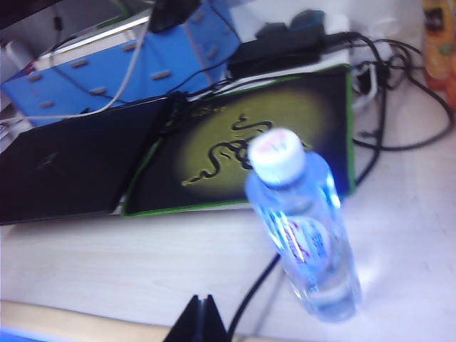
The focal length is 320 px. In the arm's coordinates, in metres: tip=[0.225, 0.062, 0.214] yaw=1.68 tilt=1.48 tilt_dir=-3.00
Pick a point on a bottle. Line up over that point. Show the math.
Bottle: at (290, 190)
Where the gripper would land: below the image
Error right in the image ≈ 0.025 m
Error up in the image ≈ 0.098 m
Image right, in the arm's axes = (cos(yaw), sin(yaw)) = (cos(1.68), sin(1.68)) = (-0.109, 0.994)
Image up, in the arm's axes = (-sin(yaw), cos(yaw)) = (-0.994, -0.109)
Move = error right × image right + error up × image up = 0.025 × (-0.109, 0.994) + 0.098 × (-0.994, -0.109) = (-0.100, 0.014) m
Target = tip + move = (0.225, 0.062) + (-0.100, 0.014) = (0.125, 0.076) m
Length of the move = √((-0.100)² + 0.014²) = 0.101 m
Lined up to begin with (within 0.02 m)? 0.101 ≥ 0.02, so no
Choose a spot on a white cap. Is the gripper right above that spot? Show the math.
White cap: at (276, 152)
Where the gripper would land: below the image
Error right in the image ≈ 0.024 m
Error up in the image ≈ 0.103 m
Image right, in the arm's axes = (cos(yaw), sin(yaw)) = (cos(1.68), sin(1.68)) = (-0.109, 0.994)
Image up, in the arm's axes = (-sin(yaw), cos(yaw)) = (-0.994, -0.109)
Move = error right × image right + error up × image up = 0.024 × (-0.109, 0.994) + 0.103 × (-0.994, -0.109) = (-0.105, 0.013) m
Target = tip + move = (0.225, 0.062) + (-0.105, 0.013) = (0.120, 0.075) m
Length of the move = √((-0.105)² + 0.013²) = 0.106 m
Lined up (within 0.02 m)? 0.106 ≥ 0.02, so no
